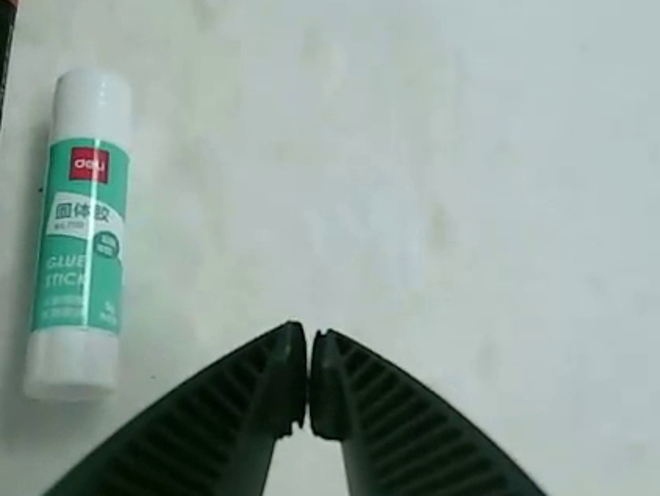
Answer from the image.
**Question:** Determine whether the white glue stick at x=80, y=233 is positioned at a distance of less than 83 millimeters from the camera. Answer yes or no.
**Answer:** no

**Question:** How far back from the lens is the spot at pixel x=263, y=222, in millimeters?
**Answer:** That's 195 millimeters.

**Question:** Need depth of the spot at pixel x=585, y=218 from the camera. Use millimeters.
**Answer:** Roughly 217 millimeters.

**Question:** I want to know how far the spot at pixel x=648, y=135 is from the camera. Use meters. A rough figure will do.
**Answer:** The depth is 0.24 meters.

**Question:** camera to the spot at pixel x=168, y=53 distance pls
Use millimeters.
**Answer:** It's about 210 millimeters away.

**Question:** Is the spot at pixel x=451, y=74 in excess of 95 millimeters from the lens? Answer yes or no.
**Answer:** yes

